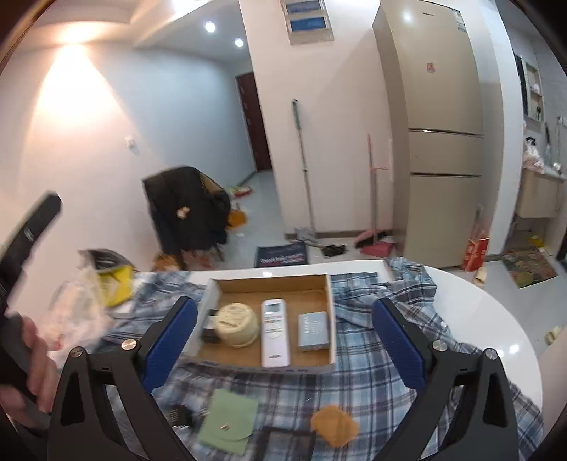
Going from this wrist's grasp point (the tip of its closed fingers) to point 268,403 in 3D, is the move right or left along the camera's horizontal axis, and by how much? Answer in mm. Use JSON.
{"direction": "left", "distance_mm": 21}

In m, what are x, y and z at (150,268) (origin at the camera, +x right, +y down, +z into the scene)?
(-1.288, 0.307, 1.835)

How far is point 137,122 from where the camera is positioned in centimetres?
157.3

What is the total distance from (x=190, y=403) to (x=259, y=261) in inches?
59.80

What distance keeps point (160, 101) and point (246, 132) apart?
2.406m

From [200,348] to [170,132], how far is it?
98.86 inches

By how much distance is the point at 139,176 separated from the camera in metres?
1.701

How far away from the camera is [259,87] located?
4.419 ft

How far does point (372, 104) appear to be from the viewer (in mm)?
1224

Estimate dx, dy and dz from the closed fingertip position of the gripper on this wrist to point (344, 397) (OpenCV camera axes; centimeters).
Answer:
(8.4, 18.3, 10.0)

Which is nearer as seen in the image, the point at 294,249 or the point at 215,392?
the point at 215,392

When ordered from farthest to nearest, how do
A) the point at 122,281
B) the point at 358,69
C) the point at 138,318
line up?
the point at 358,69 > the point at 122,281 > the point at 138,318

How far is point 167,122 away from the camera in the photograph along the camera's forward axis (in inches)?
78.08

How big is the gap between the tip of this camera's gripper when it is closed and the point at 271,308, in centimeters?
26.6

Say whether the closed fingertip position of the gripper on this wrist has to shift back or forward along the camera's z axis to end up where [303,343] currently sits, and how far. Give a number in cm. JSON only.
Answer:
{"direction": "forward", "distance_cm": 17.3}

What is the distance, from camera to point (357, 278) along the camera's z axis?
0.420 meters

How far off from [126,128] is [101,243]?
3.517 feet

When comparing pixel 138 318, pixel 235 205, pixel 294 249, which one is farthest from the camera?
pixel 235 205

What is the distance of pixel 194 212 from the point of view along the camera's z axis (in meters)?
1.425

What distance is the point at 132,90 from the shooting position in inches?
55.07

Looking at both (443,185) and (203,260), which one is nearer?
(443,185)

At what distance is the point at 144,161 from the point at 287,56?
63.10 inches

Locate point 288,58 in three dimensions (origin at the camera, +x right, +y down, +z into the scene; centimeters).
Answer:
(4.2, -128.1, 117.8)

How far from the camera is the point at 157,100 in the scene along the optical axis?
69.39 inches

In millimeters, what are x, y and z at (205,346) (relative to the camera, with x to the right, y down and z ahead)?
(-139, 196, 338)

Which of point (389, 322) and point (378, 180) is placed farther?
point (378, 180)

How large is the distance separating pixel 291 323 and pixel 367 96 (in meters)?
1.524
